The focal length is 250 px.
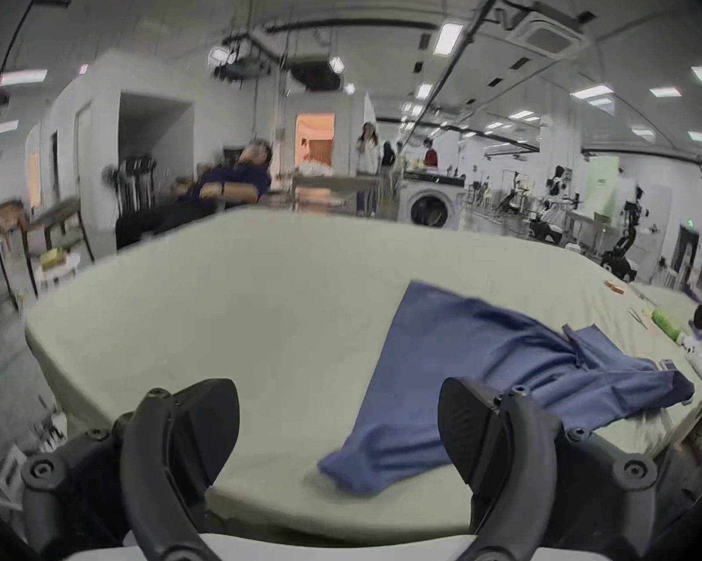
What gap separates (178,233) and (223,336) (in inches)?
26.30

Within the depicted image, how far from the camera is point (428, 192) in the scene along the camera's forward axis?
2.095 meters

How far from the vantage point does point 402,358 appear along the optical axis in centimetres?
34.6

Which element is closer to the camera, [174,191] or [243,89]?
[174,191]

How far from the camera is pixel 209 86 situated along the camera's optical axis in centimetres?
395.0

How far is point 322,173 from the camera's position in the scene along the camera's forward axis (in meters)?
2.191

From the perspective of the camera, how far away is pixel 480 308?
17.83 inches

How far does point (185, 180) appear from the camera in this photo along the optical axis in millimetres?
4331

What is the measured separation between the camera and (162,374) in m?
0.250

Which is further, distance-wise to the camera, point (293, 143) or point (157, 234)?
point (293, 143)

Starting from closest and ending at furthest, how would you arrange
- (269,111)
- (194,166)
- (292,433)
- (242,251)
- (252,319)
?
(292,433) < (252,319) < (242,251) < (194,166) < (269,111)

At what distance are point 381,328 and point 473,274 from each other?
391 millimetres

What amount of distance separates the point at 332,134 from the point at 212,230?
6.732 m

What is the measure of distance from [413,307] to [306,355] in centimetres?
23.0

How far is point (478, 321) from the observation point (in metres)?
0.433

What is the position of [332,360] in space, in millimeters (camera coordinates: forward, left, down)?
(334, 25, 110)

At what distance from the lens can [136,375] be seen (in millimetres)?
234

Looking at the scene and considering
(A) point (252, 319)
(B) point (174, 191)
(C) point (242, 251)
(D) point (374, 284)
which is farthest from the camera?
(B) point (174, 191)

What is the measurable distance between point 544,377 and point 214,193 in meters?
1.448

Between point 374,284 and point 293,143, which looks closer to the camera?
point 374,284

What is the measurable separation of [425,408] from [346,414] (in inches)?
3.66

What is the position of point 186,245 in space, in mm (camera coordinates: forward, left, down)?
(673, 518, -106)

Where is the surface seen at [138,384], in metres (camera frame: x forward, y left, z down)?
(0.224, 0.265, 0.137)
